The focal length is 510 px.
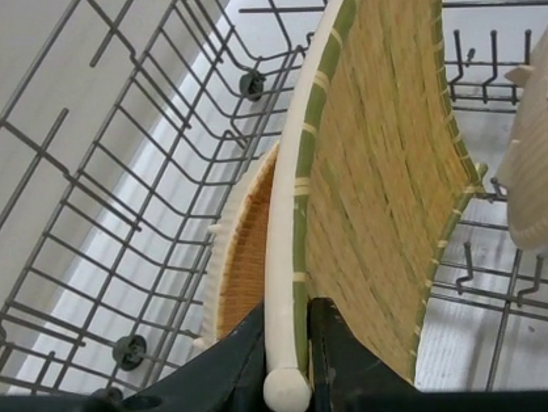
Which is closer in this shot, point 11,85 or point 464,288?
point 464,288

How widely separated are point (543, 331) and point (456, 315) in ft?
0.22

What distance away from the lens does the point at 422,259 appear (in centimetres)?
28.5

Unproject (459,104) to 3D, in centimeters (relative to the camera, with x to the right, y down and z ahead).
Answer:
(18.7, -10.2, 51.0)

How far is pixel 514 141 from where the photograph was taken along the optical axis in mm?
344

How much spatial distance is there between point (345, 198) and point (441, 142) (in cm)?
13.1

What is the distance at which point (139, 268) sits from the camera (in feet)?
1.81

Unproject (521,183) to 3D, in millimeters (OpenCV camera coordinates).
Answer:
(164, -16, 329)

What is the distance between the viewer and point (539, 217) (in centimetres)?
31.2

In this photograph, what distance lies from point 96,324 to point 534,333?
42.7 centimetres

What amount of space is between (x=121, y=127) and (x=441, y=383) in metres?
0.49

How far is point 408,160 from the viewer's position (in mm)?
250

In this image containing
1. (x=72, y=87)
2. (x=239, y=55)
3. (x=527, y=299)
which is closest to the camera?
(x=527, y=299)

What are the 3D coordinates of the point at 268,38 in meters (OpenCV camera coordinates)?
(-0.006, -0.216, 0.692)

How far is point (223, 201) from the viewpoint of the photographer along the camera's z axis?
54.8 centimetres

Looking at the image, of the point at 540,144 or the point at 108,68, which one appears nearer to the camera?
the point at 540,144

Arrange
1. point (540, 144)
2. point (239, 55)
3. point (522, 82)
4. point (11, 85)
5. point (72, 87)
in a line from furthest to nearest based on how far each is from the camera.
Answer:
point (239, 55) → point (72, 87) → point (11, 85) → point (522, 82) → point (540, 144)

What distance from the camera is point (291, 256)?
11.4cm

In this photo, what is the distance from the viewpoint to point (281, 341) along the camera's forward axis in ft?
0.34

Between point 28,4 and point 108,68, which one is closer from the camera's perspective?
point 28,4

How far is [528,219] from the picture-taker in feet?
1.07

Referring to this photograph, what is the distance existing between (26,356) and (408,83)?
53.1 centimetres

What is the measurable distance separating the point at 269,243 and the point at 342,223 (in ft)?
0.24
